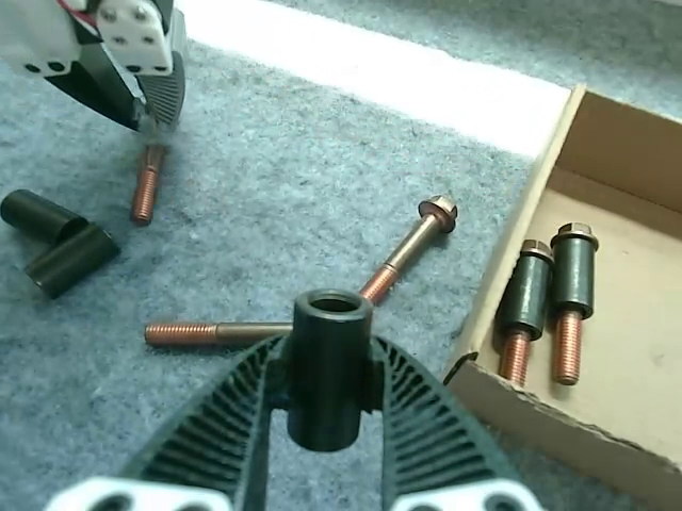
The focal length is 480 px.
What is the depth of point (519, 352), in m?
0.19
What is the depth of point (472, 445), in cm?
8.6
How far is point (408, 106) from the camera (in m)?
0.29
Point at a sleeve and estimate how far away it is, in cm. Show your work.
Location: (333, 382)
Edge pixels: (318, 451), (334, 289)
Span in pixels = sqrt((334 - 318)^2 + (451 - 289)^2) = 163 px
Real span: about 4.1 cm
Depth = focal length * real span / span in pixels = 480 * 4.1 / 163 = 12.1 cm
